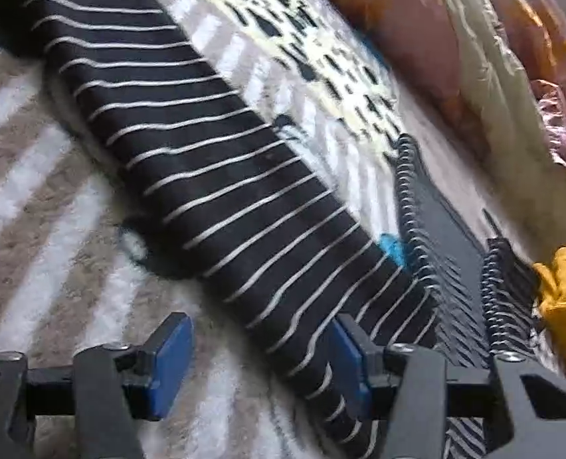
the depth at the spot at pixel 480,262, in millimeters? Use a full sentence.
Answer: The spot at pixel 480,262 is at a depth of 487 millimeters.
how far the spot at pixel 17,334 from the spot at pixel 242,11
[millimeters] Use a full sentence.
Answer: The distance of the spot at pixel 17,334 from the spot at pixel 242,11 is about 335 millimeters.
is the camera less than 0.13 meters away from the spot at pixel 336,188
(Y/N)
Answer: N
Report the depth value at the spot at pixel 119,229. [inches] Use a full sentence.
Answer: The camera is separated from the spot at pixel 119,229 by 6.4 inches.
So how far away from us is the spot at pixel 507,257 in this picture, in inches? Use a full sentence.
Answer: Along the camera's viewing axis, the spot at pixel 507,257 is 19.2 inches out.
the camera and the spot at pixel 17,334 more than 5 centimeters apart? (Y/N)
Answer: Y
